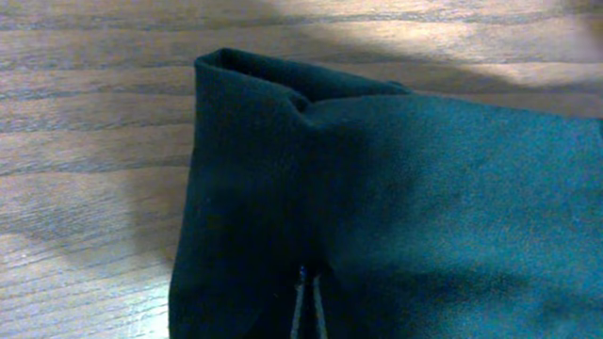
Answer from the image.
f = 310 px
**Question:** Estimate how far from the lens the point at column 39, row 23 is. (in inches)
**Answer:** 4 inches

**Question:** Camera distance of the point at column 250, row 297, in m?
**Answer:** 0.12 metres

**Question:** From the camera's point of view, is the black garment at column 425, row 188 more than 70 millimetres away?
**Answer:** yes

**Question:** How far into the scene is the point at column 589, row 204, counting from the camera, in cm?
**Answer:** 15 centimetres

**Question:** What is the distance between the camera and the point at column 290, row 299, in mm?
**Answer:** 69 millimetres

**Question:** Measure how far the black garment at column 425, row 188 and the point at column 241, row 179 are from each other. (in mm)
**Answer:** 77 millimetres

